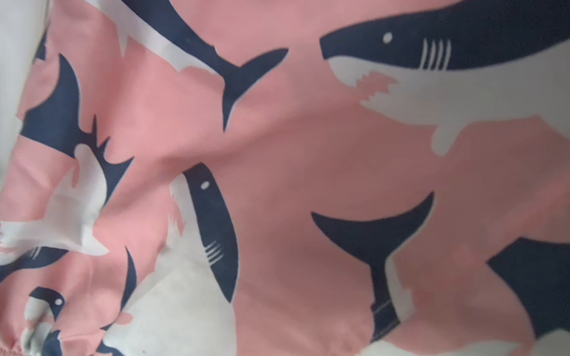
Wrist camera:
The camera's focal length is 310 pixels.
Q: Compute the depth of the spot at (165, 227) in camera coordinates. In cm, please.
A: Around 15.7 centimetres
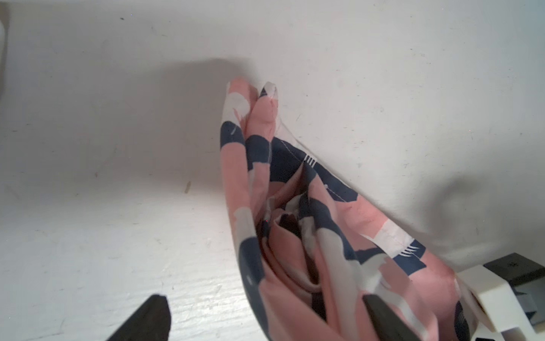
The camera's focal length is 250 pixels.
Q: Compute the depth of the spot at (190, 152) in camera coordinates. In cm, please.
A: Around 16.1 centimetres
